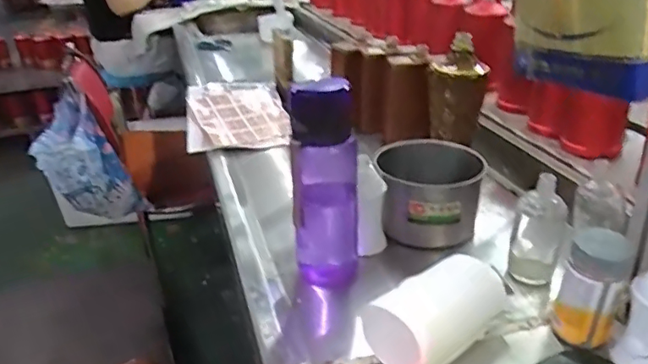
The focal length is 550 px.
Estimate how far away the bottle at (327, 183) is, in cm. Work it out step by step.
Edge pixels: (321, 78), (331, 288)
Real span ≈ 22.8 cm
Span in the image = √((331 - 321)² + (288 - 78)²) = 210 px
Depth = focal length × real span / span in the image = 550 × 22.8 / 210 = 59.7 cm
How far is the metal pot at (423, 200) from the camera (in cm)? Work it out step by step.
Edge pixels: (373, 164), (487, 164)
Real span ≈ 14.9 cm
Span in the image = 487 - 373 = 114 px
Depth = focal length × real span / span in the image = 550 × 14.9 / 114 = 71.9 cm
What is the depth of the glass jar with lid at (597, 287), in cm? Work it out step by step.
Edge pixels: (609, 230), (577, 347)
Real span ≈ 11.4 cm
Span in the image = √((609 - 577)² + (347 - 230)²) = 121 px
Depth = focal length × real span / span in the image = 550 × 11.4 / 121 = 51.8 cm
